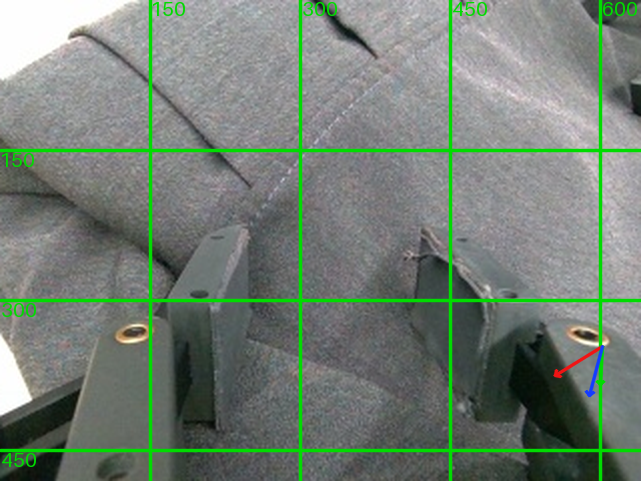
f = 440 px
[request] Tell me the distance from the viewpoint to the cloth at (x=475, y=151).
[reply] 15.6 cm
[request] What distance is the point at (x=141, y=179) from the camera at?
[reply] 10.0 cm
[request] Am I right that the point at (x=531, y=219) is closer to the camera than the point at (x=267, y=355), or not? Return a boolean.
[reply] false
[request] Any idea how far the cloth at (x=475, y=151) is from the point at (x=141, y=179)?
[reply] 11.3 cm
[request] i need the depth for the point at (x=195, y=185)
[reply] 10.6 cm
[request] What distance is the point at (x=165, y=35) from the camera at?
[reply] 12.6 cm
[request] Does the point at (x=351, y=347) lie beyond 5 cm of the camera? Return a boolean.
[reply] true
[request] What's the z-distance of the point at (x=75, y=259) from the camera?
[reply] 10.1 cm
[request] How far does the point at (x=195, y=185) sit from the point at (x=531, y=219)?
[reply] 11.1 cm
